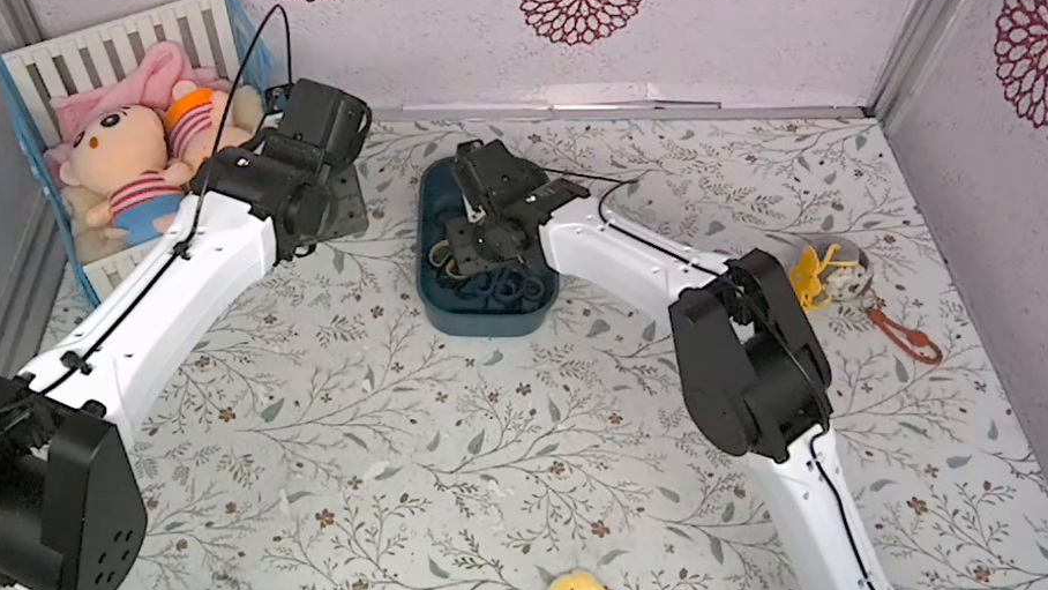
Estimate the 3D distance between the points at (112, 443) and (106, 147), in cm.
60.7
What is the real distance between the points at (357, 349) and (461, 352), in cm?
12.1
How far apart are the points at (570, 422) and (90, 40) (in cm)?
72.8
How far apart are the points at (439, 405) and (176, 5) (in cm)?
59.3
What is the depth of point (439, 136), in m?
1.22
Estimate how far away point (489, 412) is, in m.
0.95
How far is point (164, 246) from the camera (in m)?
0.55
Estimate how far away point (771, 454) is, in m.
0.61
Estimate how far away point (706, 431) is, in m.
0.65
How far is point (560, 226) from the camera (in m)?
0.75
